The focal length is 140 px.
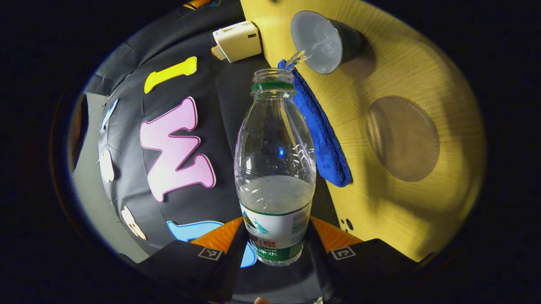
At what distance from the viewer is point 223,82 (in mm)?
418

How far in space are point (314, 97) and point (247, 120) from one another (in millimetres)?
206

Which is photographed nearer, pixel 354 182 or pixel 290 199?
pixel 290 199

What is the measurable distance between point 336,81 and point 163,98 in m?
0.62

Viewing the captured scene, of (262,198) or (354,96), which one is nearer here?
(262,198)

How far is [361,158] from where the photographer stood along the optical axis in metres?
0.18

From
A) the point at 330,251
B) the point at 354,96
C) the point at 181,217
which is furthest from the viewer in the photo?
the point at 181,217

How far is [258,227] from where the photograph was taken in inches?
3.53

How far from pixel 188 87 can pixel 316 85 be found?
47.5 centimetres

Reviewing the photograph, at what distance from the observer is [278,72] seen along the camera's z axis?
0.08 metres

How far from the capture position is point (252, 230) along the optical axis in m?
0.10

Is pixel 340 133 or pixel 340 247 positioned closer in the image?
pixel 340 247

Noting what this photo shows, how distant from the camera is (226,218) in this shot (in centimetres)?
37.7

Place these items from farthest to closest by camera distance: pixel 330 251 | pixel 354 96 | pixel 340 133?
pixel 340 133 → pixel 354 96 → pixel 330 251

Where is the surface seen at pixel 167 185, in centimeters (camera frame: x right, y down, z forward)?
(-36.8, 13.5, 38.1)

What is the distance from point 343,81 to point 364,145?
0.10 m

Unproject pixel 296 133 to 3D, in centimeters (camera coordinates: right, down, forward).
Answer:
(1.7, -1.3, 8.6)

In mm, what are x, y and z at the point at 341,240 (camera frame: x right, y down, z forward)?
(55, 78, 77)

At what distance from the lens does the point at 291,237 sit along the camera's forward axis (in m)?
0.09

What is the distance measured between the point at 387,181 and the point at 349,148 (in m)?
0.09

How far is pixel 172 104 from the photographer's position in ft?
1.35

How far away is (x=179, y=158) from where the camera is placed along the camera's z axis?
1.286ft

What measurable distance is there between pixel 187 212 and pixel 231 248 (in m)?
0.42
